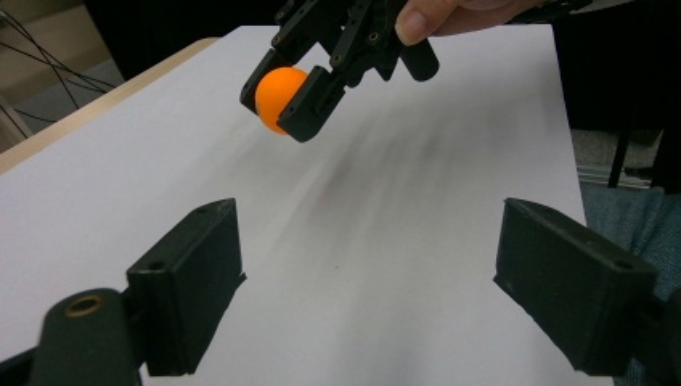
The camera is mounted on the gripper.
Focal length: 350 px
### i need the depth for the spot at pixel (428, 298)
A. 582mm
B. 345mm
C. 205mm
C

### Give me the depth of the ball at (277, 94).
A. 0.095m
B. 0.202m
B

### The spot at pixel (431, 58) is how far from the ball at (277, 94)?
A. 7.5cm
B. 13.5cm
B

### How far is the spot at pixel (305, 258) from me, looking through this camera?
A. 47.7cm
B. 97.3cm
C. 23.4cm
C

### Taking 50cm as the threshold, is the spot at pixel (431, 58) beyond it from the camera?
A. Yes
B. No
B

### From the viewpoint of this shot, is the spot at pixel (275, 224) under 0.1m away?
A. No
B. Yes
A

